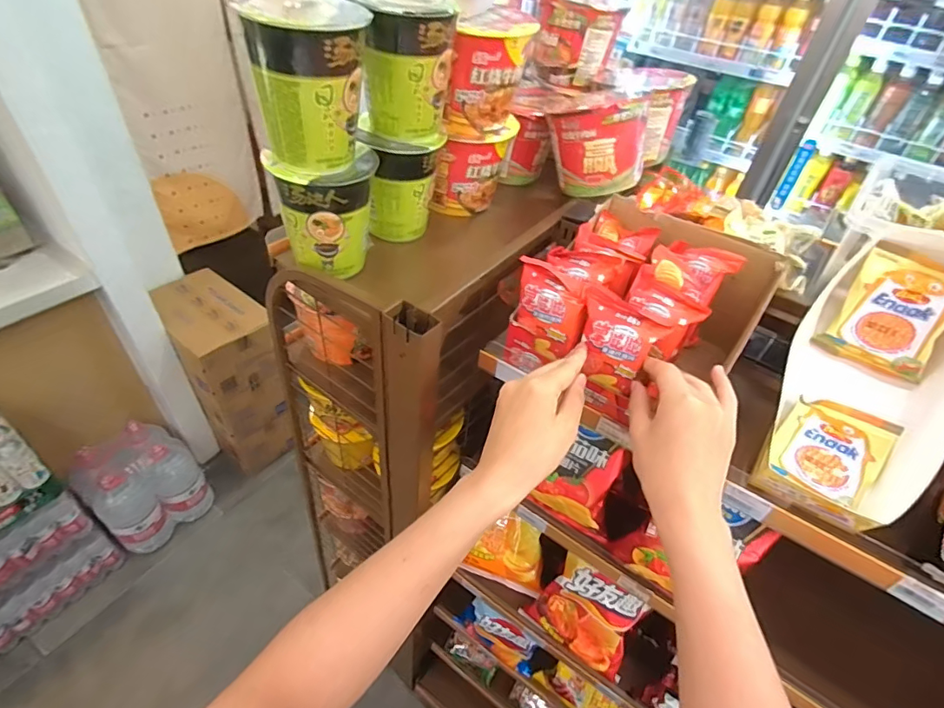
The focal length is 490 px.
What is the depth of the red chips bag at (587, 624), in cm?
72.2
